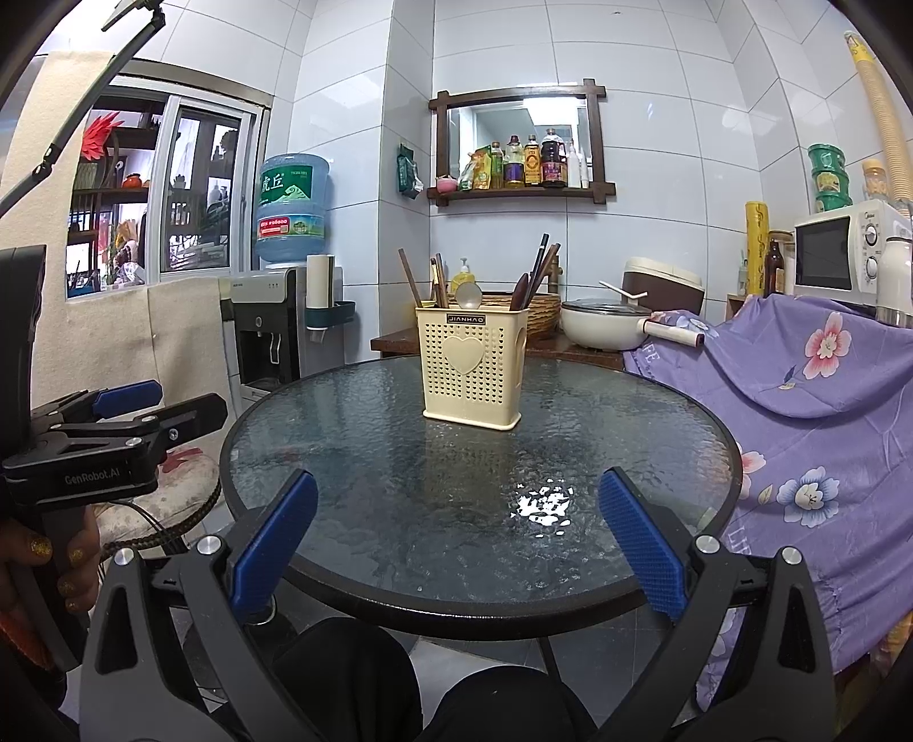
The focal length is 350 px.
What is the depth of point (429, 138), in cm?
135.5
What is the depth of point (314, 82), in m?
1.07
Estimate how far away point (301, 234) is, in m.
1.03
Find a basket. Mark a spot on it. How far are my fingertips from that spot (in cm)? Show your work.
Where the fingertips would meet: pixel (459, 465), depth ≈ 12.9 cm
Basket: pixel (473, 351), depth ≈ 44.8 cm
Ahead = object depth − fingertip depth = 44.8 − 12.9 = 31.9 cm
Right of the fingertips ≈ 2.1 cm
Down from the fingertips ≈ -5.8 cm
Distance = √(ahead² + right² + down²) = √(31.9² + 2.1² + (-5.8)²) = 32.5 cm
